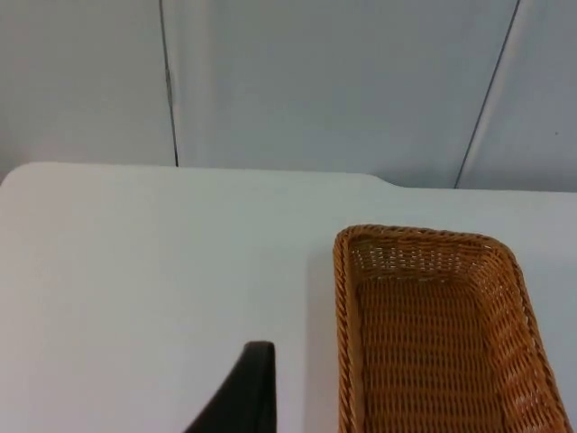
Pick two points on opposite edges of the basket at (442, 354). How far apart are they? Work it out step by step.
True span ≈ 18.8 cm
Opposite edges: (337, 329), (536, 329)
Apparent span = 536 - 337 = 199 px
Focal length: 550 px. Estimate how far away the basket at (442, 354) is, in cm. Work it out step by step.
Distance from the camera = focal length * true span / apparent span = 550 * 18.8 / 199 = 52.0 cm
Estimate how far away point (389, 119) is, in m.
0.73
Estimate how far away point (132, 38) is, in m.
0.63
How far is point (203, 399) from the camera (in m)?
0.51
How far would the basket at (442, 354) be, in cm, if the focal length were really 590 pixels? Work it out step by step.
Distance from the camera = focal length * true span / apparent span = 590 * 18.8 / 199 = 55.7 cm
